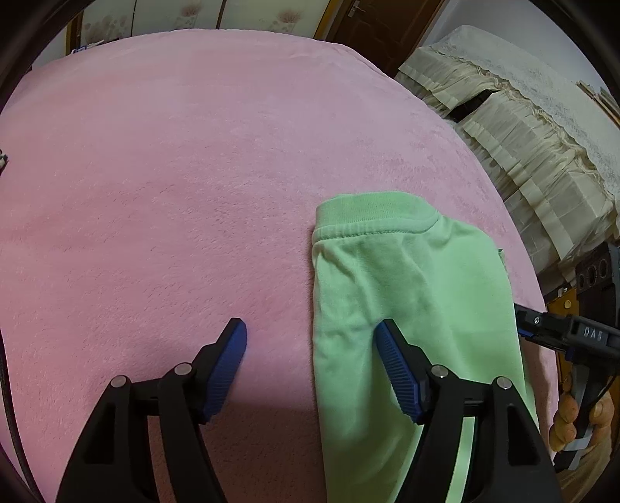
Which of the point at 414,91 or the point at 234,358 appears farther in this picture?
the point at 414,91

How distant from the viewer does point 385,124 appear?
0.924ft

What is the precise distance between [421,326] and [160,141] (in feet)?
0.778

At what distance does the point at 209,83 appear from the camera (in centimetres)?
23.0

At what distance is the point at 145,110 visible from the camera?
0.174 metres

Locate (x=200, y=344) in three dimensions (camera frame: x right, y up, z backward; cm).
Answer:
(-5.1, -3.9, -9.9)

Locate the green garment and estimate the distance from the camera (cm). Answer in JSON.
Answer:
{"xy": [411, 310], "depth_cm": 11.8}

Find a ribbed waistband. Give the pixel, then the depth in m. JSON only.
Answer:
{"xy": [368, 211], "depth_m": 0.137}

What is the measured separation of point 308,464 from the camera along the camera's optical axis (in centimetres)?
8.5

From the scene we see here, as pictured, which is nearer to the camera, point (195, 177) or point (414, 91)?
point (195, 177)

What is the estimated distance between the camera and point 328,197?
169 mm

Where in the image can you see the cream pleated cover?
(523, 136)

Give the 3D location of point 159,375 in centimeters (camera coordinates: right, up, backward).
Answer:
(-7.0, -5.2, -8.6)

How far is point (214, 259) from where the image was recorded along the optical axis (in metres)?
0.121

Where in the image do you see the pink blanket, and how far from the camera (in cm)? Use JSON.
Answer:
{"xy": [174, 194], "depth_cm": 13.4}

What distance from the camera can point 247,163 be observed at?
16.5 centimetres

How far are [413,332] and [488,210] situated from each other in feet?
0.880

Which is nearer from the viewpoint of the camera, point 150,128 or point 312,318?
point 312,318

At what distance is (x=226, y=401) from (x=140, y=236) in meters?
0.101

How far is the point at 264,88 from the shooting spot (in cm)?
24.9

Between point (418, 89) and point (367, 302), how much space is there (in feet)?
4.677
